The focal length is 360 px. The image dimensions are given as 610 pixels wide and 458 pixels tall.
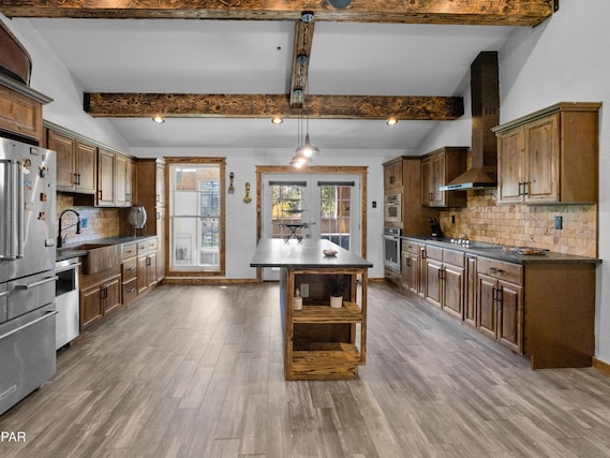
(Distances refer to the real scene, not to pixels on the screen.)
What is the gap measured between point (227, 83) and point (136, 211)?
2381mm

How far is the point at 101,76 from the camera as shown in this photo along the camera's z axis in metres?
4.63

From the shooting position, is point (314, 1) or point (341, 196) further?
point (341, 196)

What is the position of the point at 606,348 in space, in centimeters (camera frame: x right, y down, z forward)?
(246, 97, 307)

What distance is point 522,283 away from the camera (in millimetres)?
3112

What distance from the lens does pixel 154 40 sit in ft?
13.3

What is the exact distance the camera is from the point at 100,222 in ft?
17.3

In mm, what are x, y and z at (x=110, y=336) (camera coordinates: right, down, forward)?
(-2037, 1124, 3744)

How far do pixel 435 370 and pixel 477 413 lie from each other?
0.65 metres

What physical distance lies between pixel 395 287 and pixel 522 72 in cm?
362

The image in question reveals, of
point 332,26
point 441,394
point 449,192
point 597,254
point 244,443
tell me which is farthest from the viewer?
point 449,192

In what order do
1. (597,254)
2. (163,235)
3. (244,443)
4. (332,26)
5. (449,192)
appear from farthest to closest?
(163,235), (449,192), (332,26), (597,254), (244,443)

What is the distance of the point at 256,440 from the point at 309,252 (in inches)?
69.9

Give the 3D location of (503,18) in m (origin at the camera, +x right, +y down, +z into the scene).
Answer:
(1.88, -2.00, 3.53)

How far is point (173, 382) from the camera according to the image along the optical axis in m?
2.73

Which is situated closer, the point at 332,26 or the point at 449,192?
the point at 332,26

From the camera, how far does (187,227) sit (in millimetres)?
6750

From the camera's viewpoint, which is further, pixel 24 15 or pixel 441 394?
pixel 24 15

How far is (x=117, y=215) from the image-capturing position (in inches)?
231

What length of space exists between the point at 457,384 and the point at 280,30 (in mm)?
3819

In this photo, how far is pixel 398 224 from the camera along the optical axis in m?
6.15

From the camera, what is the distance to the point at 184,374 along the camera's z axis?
9.39ft

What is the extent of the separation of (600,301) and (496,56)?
3.01 meters
